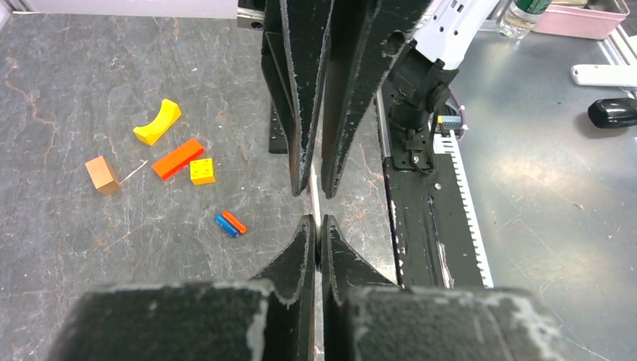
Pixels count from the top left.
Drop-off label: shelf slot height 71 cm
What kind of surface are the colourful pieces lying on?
They are lying on a grey tabletop with a streaky, stone-like pattern.
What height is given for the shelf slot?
71 cm
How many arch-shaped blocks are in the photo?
One
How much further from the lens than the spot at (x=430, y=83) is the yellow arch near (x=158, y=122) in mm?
Approximately 86 mm.
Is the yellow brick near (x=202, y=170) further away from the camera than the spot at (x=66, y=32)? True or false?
False.
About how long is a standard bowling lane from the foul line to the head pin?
About 18 metres (60 feet)
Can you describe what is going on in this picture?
A dark gripper reaches over a grey surface where a few small blocks and rounded pieces in yellow, orange, tan and blue are scattered. Behind it are a black base with a white and black device, a bottle and a pink tray.
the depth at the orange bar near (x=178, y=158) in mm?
Approximately 489 mm.
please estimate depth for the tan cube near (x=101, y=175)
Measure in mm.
Approximately 456 mm.
